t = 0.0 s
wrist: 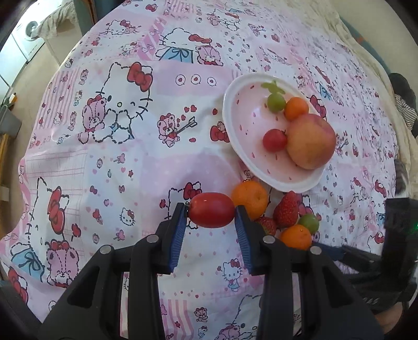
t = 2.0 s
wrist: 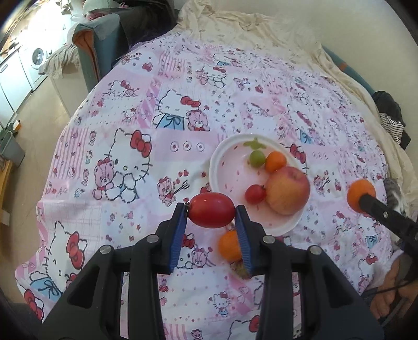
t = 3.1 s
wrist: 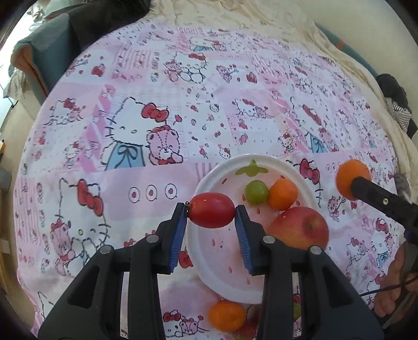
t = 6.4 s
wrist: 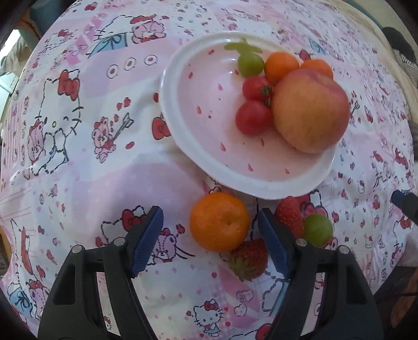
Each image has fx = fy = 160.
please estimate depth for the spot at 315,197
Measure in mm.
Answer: 139 millimetres.
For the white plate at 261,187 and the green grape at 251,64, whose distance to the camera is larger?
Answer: The green grape.
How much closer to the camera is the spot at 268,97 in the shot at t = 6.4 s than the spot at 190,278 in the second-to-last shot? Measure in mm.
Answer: 21 millimetres.
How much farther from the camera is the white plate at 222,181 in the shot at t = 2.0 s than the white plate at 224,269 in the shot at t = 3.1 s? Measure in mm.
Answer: 102 millimetres.
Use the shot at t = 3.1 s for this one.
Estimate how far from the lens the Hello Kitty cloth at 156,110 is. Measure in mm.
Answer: 228 millimetres.
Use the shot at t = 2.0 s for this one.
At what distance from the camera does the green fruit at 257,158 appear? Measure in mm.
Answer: 289 millimetres.
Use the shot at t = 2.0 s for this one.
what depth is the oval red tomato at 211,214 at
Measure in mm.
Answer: 108 millimetres.
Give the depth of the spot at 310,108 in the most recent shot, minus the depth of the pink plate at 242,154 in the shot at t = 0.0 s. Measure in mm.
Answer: -86 millimetres.
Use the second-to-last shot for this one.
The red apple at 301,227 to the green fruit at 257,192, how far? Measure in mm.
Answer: 72 millimetres.
